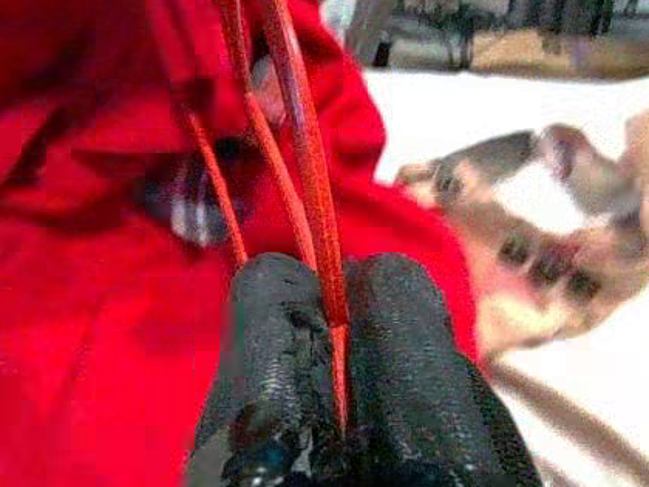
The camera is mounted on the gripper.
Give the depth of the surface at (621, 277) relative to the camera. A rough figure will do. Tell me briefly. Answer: Looks like 237 mm.
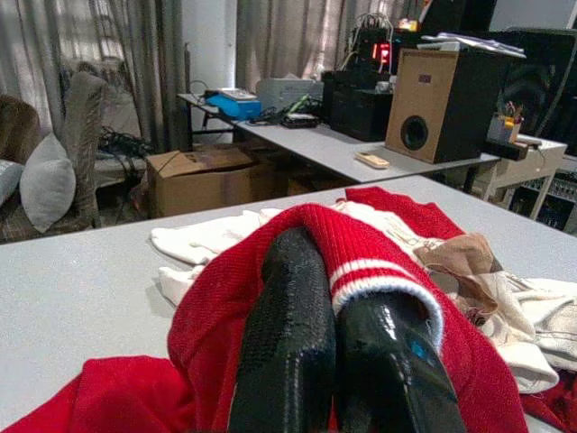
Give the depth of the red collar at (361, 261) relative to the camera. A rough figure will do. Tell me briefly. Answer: Looks like 69 mm.
